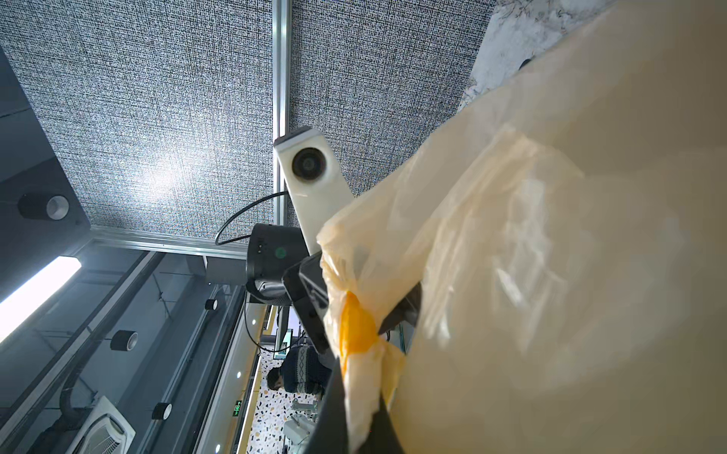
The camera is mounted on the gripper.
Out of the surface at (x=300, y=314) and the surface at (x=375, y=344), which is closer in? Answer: The surface at (x=375, y=344).
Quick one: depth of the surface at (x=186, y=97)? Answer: Approximately 57.5cm.
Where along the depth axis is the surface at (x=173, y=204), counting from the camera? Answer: Approximately 71.7cm.
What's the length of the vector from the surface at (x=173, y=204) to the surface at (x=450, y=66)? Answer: Approximately 79.4cm.
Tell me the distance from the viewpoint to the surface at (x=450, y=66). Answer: Approximately 57.4cm.
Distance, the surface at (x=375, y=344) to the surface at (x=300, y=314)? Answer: Approximately 11.4cm.
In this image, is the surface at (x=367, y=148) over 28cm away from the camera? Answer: Yes.
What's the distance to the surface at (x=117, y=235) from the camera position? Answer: Approximately 75.2cm.
